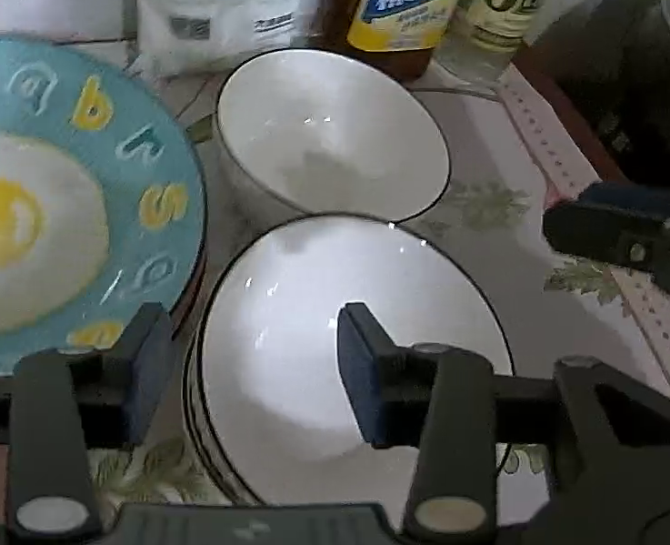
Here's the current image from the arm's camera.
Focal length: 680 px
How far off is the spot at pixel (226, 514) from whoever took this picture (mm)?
64 millimetres, roughly.
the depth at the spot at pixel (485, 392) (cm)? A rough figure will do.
Roughly 10 centimetres.
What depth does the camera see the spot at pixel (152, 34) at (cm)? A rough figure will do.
Somewhere near 36 centimetres.
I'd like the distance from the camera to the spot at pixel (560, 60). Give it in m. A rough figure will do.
Maybe 0.61 metres.
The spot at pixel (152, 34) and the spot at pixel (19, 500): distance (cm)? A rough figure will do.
Straight line: 35 centimetres.
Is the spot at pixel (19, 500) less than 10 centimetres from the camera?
yes
